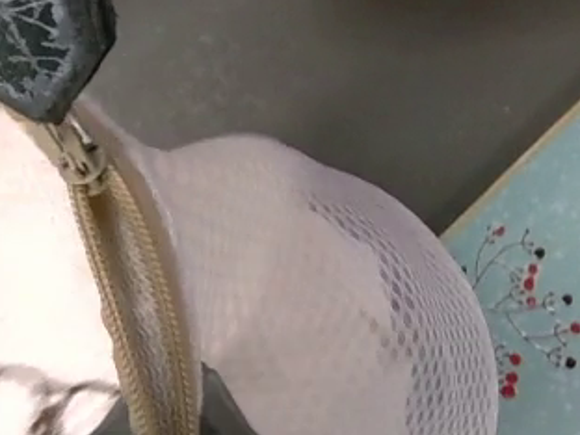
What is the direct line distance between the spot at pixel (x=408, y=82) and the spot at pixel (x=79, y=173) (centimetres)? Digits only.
22.6
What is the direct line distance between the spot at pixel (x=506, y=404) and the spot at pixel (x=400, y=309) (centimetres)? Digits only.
11.2
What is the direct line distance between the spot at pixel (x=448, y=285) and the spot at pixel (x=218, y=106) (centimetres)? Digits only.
14.8
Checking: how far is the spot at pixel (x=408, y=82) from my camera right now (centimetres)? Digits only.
30.6
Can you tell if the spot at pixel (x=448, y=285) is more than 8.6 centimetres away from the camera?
yep
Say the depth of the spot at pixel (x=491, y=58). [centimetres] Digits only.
30.3
